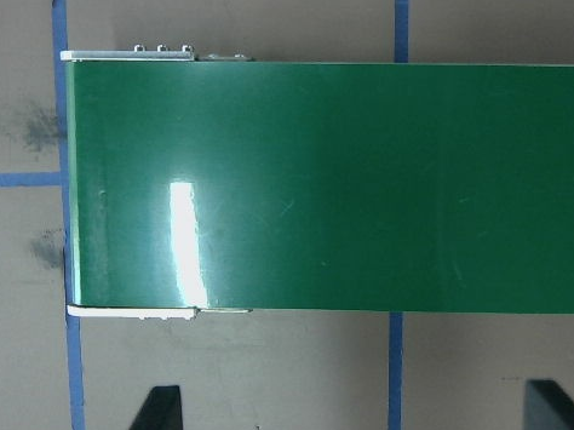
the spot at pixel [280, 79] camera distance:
333 millimetres
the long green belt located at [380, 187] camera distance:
339 millimetres
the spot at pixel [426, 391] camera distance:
425 millimetres
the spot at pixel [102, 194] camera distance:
347 millimetres
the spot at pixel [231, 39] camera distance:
394 millimetres
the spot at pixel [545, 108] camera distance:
327 millimetres
